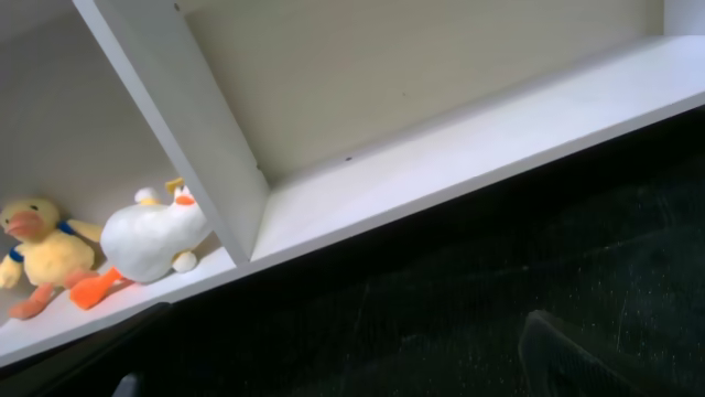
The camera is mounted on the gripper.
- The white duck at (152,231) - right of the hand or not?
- no
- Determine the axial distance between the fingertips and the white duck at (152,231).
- approx. 209 mm
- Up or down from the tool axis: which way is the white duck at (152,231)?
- down
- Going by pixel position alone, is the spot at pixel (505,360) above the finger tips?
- no
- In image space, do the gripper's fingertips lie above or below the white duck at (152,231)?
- below
